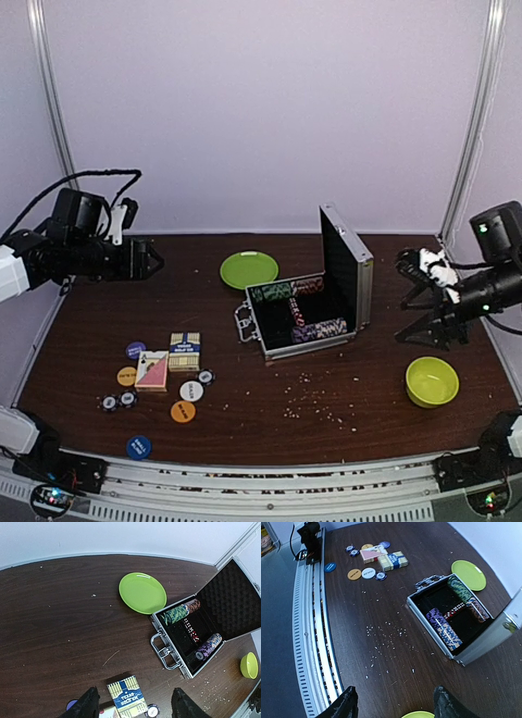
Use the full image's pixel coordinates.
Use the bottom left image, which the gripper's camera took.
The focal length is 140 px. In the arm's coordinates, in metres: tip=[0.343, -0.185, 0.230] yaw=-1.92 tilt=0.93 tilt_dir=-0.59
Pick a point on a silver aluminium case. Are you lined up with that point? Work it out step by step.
Silver aluminium case: pixel (232, 595)
Where the gripper would land if lowered straight down: (105, 689)
Offset right in the image ≈ 0.314 m
Offset up in the image ≈ 0.227 m
Image right, in the arm's axes = (cos(yaw), sin(yaw)) = (cos(-1.92), sin(-1.92)) = (-0.342, -0.940)
Image up, in the arm's axes = (-sin(yaw), cos(yaw)) = (0.940, -0.342)
Move = offset right × image right + offset up × image up = 0.314 × (-0.342, -0.940) + 0.227 × (0.940, -0.342) = (0.106, -0.373) m
New position = tip + move = (0.343, -0.185) + (0.106, -0.373) = (0.449, -0.558) m
Distance to move = √(0.106² + (-0.373)²) = 0.388 m
Lined up (within 0.02 m)? 0.388 ≥ 0.02, so no
